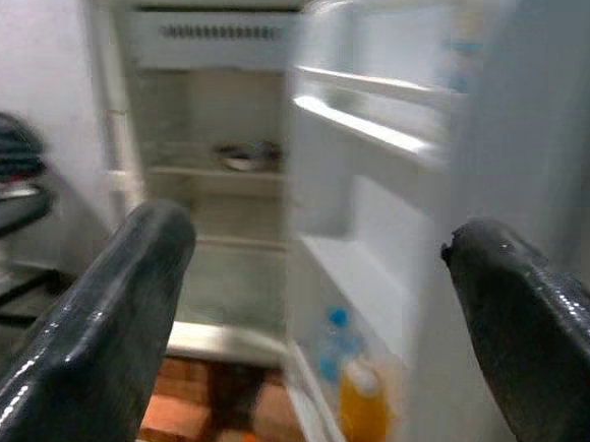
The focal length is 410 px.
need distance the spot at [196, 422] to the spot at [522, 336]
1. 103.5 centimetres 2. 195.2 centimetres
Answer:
1
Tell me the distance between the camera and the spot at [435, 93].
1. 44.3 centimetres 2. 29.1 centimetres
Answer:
2
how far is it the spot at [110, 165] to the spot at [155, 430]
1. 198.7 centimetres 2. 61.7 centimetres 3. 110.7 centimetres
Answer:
2
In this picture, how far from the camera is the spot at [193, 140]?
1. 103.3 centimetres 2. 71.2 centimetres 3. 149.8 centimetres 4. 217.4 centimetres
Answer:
1
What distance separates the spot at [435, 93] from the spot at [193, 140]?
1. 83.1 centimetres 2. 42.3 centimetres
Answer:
1
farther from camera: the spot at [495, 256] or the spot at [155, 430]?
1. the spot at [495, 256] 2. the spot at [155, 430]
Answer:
2
